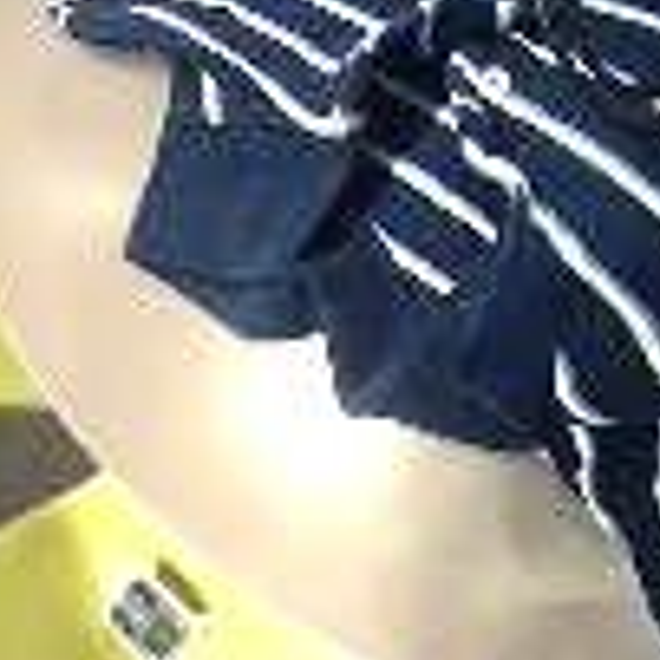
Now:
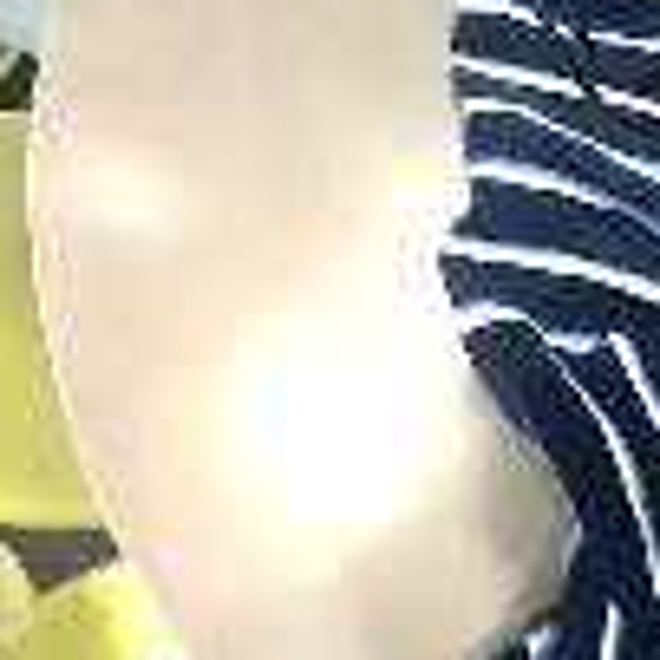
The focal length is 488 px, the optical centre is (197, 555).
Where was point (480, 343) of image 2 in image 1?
moved
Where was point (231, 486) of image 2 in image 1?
[89, 251]
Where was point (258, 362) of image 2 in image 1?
[95, 153]
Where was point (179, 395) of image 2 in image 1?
[48, 201]
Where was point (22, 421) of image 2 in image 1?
out of view
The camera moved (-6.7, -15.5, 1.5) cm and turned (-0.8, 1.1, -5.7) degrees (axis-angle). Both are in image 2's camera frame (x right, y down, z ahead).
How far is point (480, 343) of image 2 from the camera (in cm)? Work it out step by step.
In image 1: it moved, so can't triangulate
Estimated depth ≈ 13.6 cm
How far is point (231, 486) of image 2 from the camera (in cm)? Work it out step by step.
In image 1: (89, 251)
Lens distortion: too large to triangulate
Estimated depth ≈ 23.8 cm
